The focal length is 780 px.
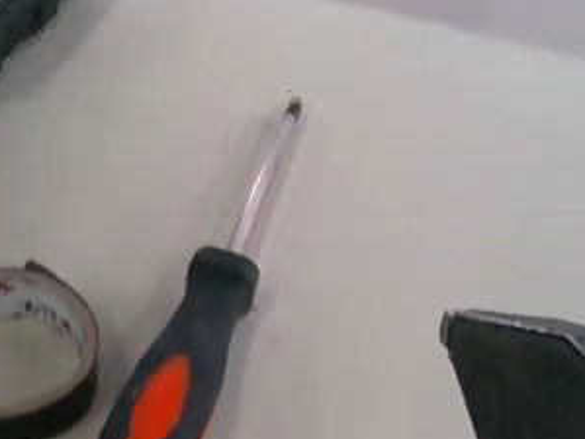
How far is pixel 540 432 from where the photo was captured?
85 mm

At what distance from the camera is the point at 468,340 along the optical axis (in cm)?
10.2

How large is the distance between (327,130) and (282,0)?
3.45 inches

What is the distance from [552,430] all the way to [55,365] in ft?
0.48

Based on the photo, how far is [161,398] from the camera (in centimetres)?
19.6

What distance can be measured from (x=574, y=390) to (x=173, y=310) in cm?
15.7

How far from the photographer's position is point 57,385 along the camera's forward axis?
0.639 ft

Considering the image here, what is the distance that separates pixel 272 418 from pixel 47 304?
70 millimetres

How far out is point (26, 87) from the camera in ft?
0.93

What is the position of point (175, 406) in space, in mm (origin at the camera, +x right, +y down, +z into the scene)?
(-30, 48, 195)

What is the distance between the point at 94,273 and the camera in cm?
22.8

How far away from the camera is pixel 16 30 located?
29.6cm

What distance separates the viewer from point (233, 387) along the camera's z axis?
8.25 inches

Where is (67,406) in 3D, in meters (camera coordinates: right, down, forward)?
(-0.059, 0.049, 0.196)
